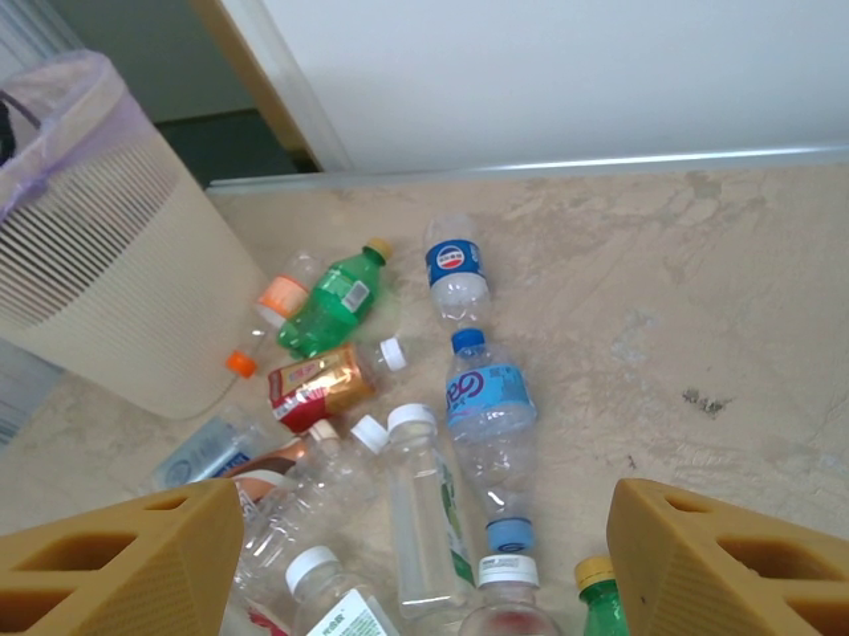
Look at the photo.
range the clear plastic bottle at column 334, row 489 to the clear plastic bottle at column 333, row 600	0.084 m
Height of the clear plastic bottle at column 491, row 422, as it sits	0.052 m
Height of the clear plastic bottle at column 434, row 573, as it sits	0.056 m
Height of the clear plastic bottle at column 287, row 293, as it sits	0.060 m
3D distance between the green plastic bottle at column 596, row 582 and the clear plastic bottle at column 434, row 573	0.103 m
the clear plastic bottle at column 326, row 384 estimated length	0.130 m
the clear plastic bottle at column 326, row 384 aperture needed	0.055 m
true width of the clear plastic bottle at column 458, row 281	0.051 m
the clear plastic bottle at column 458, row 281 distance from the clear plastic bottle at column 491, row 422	0.146 m
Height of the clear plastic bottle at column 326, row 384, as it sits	0.060 m
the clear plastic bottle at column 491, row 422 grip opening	0.064 m
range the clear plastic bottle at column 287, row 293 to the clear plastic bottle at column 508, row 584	0.364 m
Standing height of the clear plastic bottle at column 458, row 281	0.062 m
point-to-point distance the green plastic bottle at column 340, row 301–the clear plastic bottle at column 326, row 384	0.100 m
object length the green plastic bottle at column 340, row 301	0.160 m
